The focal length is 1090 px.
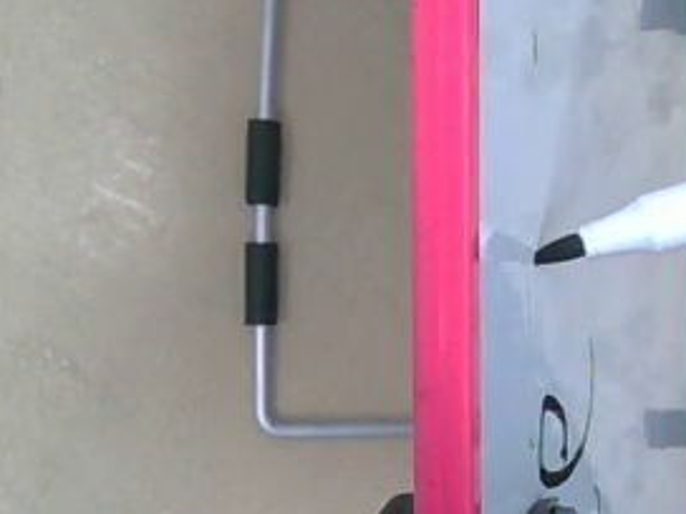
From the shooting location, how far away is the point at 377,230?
35.7 centimetres

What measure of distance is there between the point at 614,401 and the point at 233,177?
188 mm

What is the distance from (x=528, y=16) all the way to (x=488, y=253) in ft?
0.106

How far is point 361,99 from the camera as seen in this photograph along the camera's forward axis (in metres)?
0.357

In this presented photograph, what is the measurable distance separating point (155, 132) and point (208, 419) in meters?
0.089

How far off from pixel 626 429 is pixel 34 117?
0.211 meters

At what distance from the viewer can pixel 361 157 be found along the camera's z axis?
356 millimetres

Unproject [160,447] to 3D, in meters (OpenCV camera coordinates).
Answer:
(-0.054, 0.059, 0.343)

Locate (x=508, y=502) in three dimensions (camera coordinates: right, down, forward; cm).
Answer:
(1.9, 2.8, 12.0)

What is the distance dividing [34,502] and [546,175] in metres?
0.245

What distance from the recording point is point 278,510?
1.145ft

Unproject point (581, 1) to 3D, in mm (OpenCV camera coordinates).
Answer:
(35, -37, 157)

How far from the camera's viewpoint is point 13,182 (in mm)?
337

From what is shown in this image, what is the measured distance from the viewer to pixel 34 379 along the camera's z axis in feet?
1.106

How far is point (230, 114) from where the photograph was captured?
0.349 metres

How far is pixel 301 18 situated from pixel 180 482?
14.9cm

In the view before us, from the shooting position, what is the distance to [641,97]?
0.206m

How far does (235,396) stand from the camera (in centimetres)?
34.7
